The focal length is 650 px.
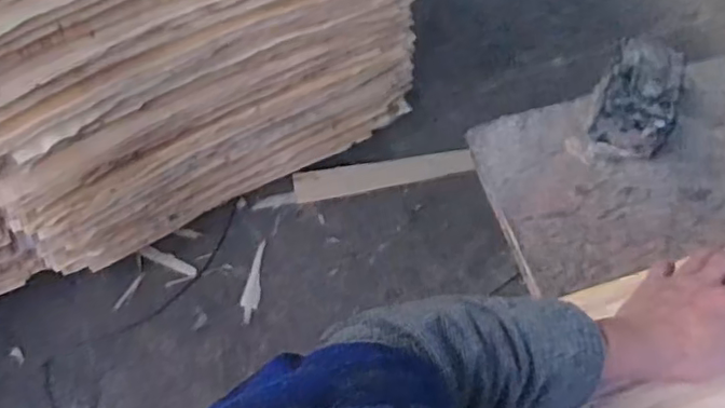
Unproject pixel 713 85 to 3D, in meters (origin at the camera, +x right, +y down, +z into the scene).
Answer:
(0.396, -0.133, 0.731)

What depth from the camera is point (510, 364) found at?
394 mm

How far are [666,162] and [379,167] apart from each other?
0.985 meters

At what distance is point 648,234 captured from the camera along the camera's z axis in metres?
0.664

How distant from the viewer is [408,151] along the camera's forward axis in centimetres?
167.2

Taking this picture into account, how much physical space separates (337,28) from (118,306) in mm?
800

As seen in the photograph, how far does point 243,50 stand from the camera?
3.619ft

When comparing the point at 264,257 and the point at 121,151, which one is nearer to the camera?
the point at 121,151

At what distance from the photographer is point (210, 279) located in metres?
1.482

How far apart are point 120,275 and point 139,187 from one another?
0.317m

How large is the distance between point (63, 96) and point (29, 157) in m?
0.121

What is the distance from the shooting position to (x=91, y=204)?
3.958ft

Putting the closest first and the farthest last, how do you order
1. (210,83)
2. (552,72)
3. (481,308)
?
(481,308), (210,83), (552,72)

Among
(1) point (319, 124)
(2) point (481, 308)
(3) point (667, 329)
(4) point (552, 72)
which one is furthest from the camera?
(4) point (552, 72)

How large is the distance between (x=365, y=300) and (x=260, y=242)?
285mm

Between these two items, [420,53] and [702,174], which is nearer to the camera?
[702,174]

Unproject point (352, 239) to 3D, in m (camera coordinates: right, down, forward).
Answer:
(-0.024, 0.081, 1.495)

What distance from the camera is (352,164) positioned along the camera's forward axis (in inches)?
62.96

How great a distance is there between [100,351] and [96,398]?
9.8 cm

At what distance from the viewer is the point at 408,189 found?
5.017ft

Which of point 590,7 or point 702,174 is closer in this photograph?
point 702,174

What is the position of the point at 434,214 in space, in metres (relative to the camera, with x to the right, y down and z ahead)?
(0.167, 0.024, 1.510)

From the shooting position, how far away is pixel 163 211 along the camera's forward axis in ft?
4.400
